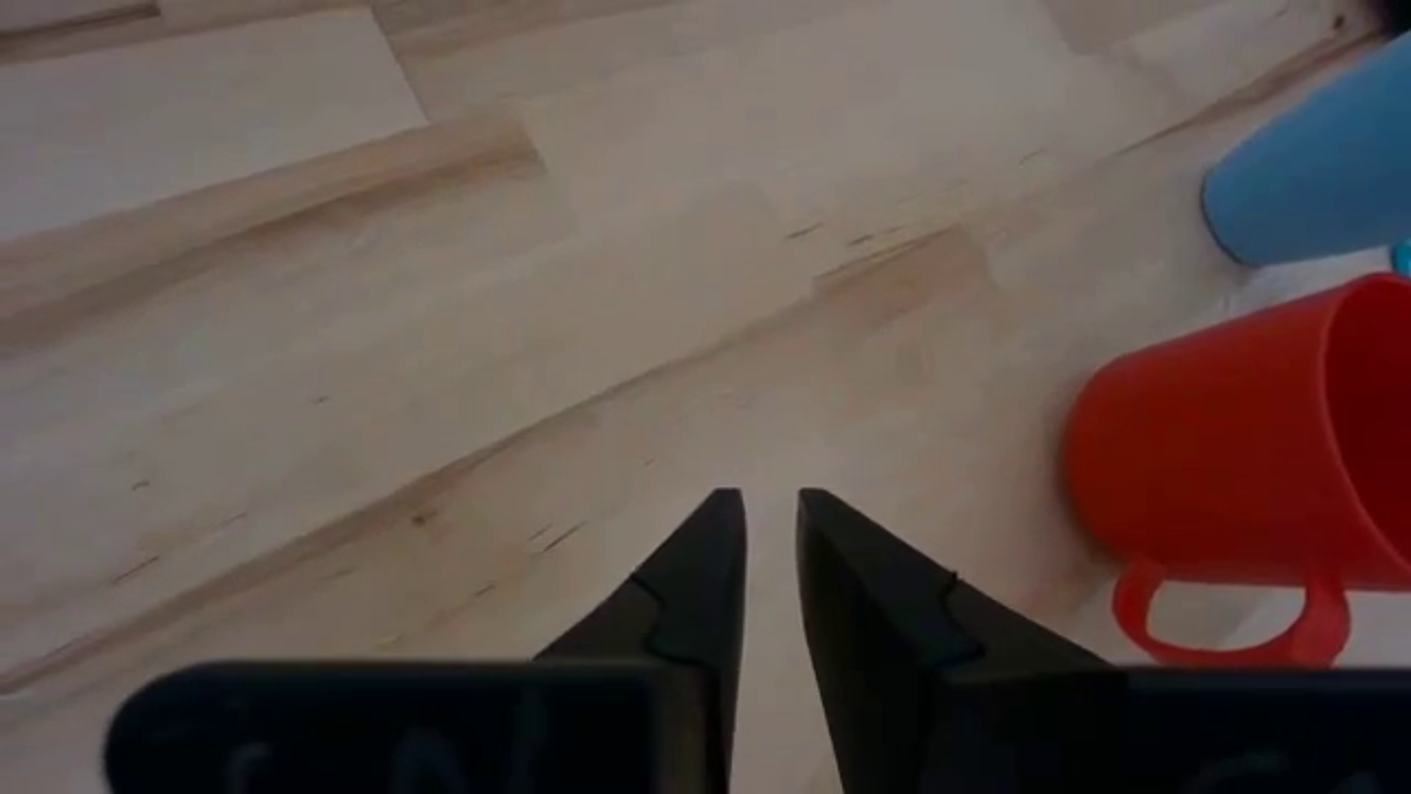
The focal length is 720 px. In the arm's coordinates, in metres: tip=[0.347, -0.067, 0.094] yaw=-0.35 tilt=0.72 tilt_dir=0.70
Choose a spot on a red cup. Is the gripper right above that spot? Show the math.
Red cup: pixel (1237, 444)
Going straight down, the gripper lands at: (606, 557)
Offset right in the picture ≈ 0.152 m
Offset up in the picture ≈ 0.028 m
Picture right, in the arm's axes = (cos(yaw), sin(yaw)) = (cos(-0.35), sin(-0.35)) = (0.939, -0.343)
Picture up, in the arm's axes = (-sin(yaw), cos(yaw)) = (0.343, 0.939)
Move = offset right * picture right + offset up * picture up = 0.152 * (0.939, -0.343) + 0.028 * (0.343, 0.939) = (0.152, -0.026) m
Target = tip + move = (0.347, -0.067) + (0.152, -0.026) = (0.499, -0.093) m
Length of the move = sqrt(0.152^2 + (-0.026)^2) = 0.154 m
Lined up (within 0.02 m)? 0.154 >= 0.02, so no
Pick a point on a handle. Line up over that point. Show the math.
Handle: pixel (1310, 642)
Going straight down, the gripper lands at: (606, 557)
Offset right in the picture ≈ 0.153 m
Offset up in the picture ≈ -0.022 m
Picture right, in the arm's axes = (cos(yaw), sin(yaw)) = (cos(-0.35), sin(-0.35)) = (0.939, -0.343)
Picture up, in the arm's axes = (-sin(yaw), cos(yaw)) = (0.343, 0.939)
Move = offset right * picture right + offset up * picture up = 0.153 * (0.939, -0.343) + (-0.022) * (0.343, 0.939) = (0.136, -0.073) m
Target = tip + move = (0.347, -0.067) + (0.136, -0.073) = (0.483, -0.140) m
Length of the move = sqrt(0.136^2 + (-0.073)^2) = 0.154 m
Lined up before the move (within 0.02 m)? 0.154 >= 0.02, so no
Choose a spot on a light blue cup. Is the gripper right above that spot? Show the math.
Light blue cup: pixel (1306, 197)
Going straight down, the gripper lands at: (606, 557)
Offset right in the picture ≈ 0.263 m
Offset up in the picture ≈ 0.141 m
Picture right, in the arm's axes = (cos(yaw), sin(yaw)) = (cos(-0.35), sin(-0.35)) = (0.939, -0.343)
Picture up, in the arm's axes = (-sin(yaw), cos(yaw)) = (0.343, 0.939)
Move = offset right * picture right + offset up * picture up = 0.263 * (0.939, -0.343) + 0.141 * (0.343, 0.939) = (0.295, 0.042) m
Target = tip + move = (0.347, -0.067) + (0.295, 0.042) = (0.642, -0.025) m
Length of the move = sqrt(0.295^2 + 0.042^2) = 0.298 m
Lined up (within 0.02 m)? 0.298 >= 0.02, so no
